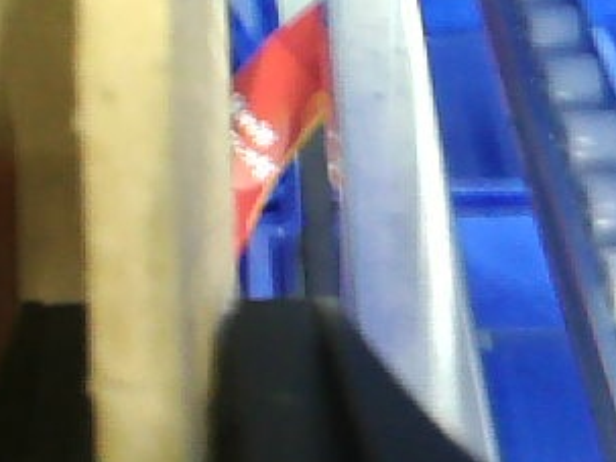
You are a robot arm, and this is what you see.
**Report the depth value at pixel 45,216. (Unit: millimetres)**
255 mm

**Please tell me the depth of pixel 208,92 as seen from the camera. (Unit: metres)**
0.105 m

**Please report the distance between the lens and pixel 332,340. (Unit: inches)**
3.9 in

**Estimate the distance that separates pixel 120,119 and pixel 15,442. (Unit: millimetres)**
30 mm

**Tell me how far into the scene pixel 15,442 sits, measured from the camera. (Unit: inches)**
3.3 in

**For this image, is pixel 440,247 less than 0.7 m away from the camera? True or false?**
true

